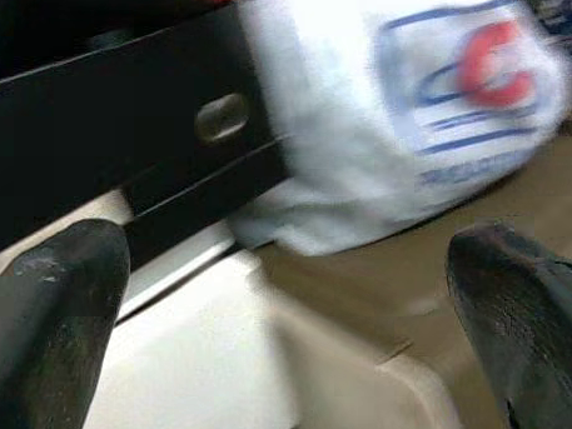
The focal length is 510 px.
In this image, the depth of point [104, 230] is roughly 9 centimeters.
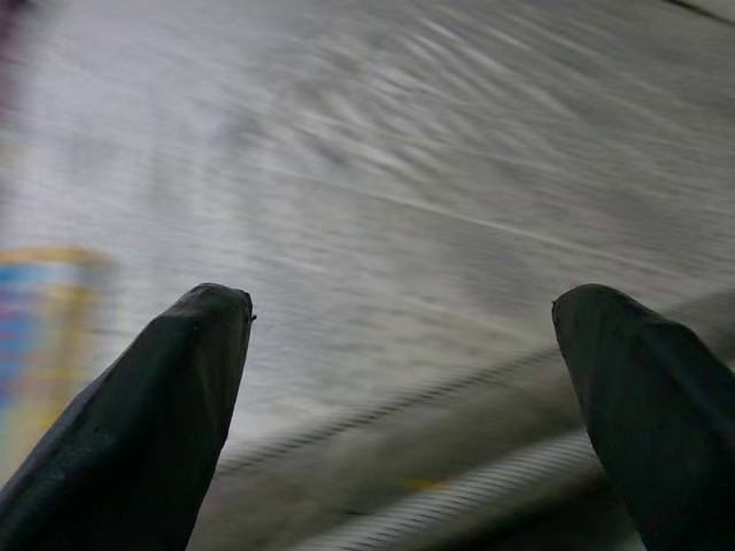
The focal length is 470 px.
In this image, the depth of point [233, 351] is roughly 9 centimeters.
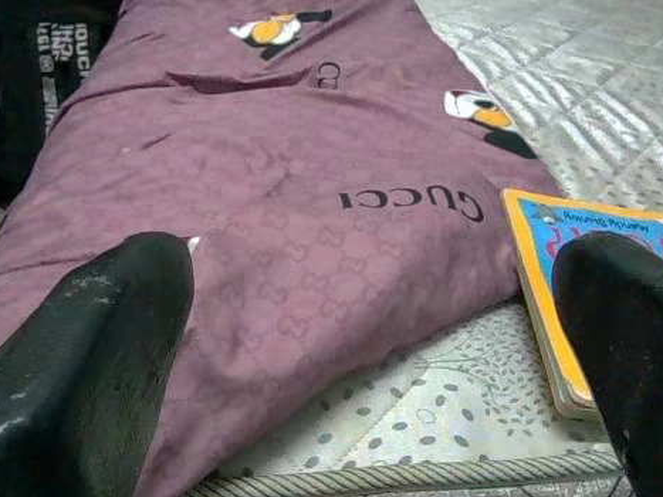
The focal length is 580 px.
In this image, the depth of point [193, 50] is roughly 68 centimeters.
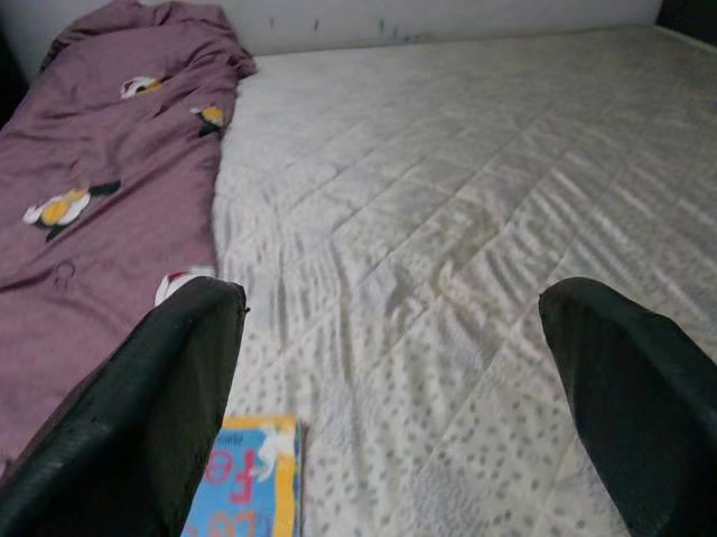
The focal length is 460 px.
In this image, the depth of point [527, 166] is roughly 78 centimeters.
